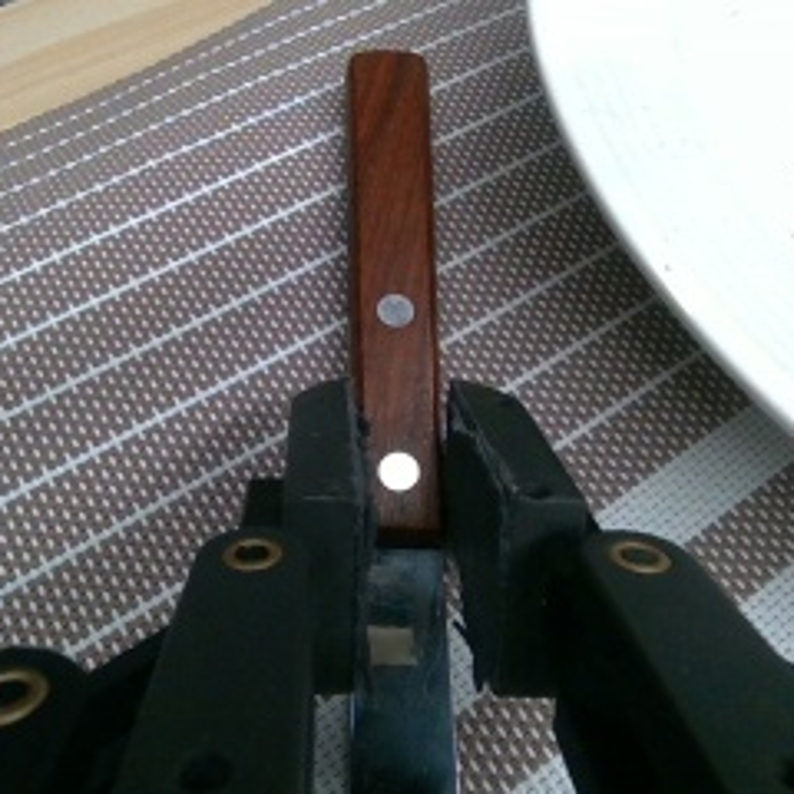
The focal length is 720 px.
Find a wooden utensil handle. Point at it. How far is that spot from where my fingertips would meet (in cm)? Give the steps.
Where the fingertips would meet: pixel (399, 445), depth ≈ 11.4 cm
Wooden utensil handle: pixel (388, 77), depth ≈ 11.9 cm
Ahead = object depth − fingertip depth = 11.9 − 11.4 = 0.5 cm
Right of the fingertips ≈ -0.1 cm
Down from the fingertips ≈ -6.1 cm
Straight-line distance = √(ahead² + right² + down²) = √(0.5² + (-0.1)² + (-6.1)²) = 6.1 cm
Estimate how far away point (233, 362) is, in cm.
12.1
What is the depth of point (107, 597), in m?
0.104
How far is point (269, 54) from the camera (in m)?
0.162
